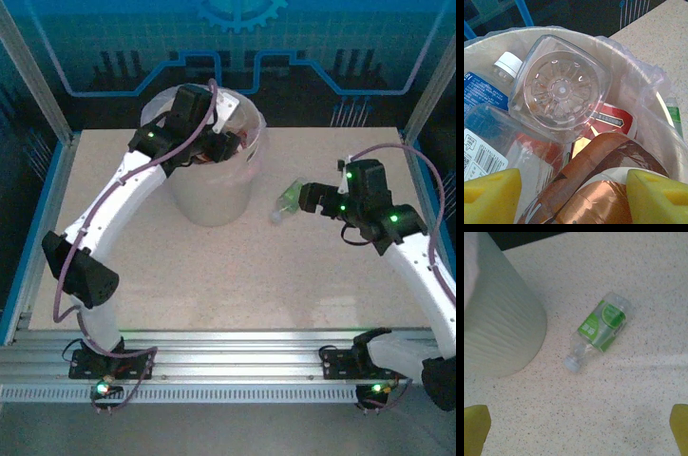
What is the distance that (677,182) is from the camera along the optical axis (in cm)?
7.6

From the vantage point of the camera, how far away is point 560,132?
11.5 centimetres

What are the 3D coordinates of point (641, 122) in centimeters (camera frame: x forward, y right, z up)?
(15.1, 5.4, -0.9)

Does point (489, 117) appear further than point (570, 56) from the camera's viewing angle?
Yes

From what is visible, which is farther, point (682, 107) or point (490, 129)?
point (682, 107)

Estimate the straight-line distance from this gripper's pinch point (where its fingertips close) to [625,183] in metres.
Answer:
0.026

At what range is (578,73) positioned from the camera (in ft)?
0.375

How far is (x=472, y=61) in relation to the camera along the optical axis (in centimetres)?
19.4

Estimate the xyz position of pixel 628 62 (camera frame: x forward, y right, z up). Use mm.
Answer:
(153, 44, 41)

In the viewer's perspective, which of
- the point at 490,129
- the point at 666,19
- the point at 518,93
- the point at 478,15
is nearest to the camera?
the point at 518,93

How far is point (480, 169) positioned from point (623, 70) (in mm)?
136

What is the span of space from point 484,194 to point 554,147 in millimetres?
66

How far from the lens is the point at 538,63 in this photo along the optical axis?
0.106 metres

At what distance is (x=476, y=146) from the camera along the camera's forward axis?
0.132m

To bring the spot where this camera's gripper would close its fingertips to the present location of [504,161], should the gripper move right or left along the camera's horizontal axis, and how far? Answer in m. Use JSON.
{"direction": "left", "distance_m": 0.045}

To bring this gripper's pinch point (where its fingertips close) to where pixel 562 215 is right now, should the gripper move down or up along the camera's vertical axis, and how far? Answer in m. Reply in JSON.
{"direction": "down", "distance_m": 0.017}

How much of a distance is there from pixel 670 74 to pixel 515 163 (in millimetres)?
485

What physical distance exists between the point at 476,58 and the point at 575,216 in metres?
0.188

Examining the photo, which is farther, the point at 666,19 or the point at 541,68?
the point at 666,19

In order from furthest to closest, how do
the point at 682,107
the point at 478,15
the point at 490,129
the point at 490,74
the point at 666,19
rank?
the point at 666,19, the point at 682,107, the point at 478,15, the point at 490,74, the point at 490,129

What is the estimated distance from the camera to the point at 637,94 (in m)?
0.149

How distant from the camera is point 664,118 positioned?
128 mm

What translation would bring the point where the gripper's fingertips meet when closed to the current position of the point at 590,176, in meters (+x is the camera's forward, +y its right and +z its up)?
(0.005, 0.009, -0.001)

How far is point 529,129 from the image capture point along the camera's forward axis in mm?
121

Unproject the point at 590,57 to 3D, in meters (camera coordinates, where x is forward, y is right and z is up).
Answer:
(0.116, 0.009, 0.035)

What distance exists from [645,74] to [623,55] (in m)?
0.026

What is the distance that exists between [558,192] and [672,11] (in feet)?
2.243
